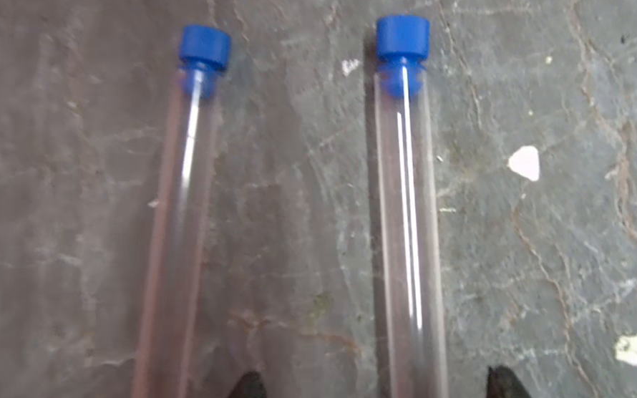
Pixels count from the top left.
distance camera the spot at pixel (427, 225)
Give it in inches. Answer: Approx. 5.3 in
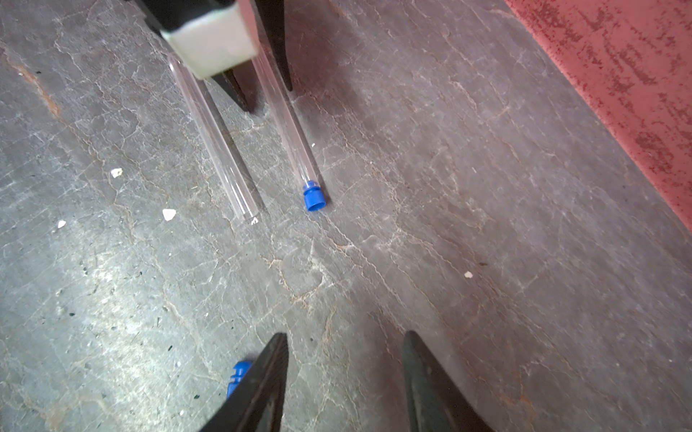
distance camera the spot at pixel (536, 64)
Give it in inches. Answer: Approx. 12.3 in
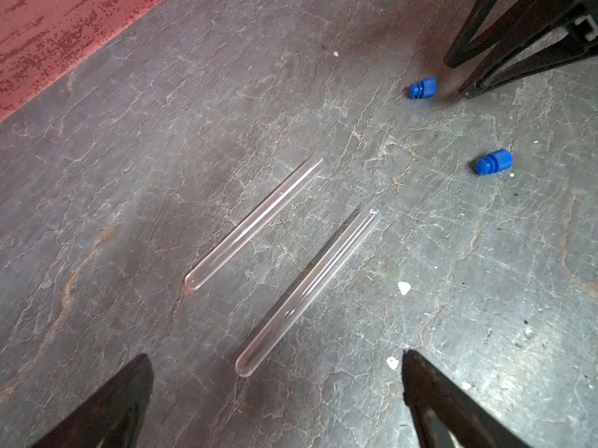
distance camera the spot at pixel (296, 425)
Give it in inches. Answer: Approx. 6.5 in
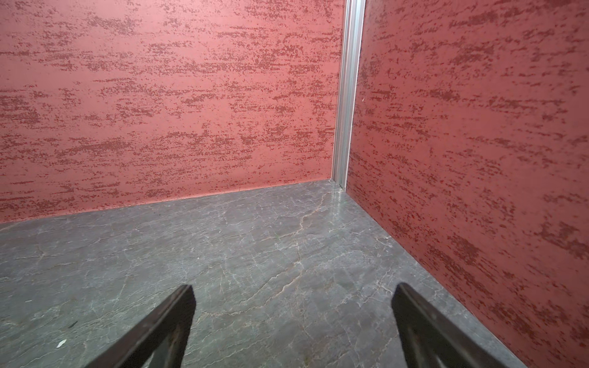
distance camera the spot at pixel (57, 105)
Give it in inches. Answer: Approx. 14.7 in
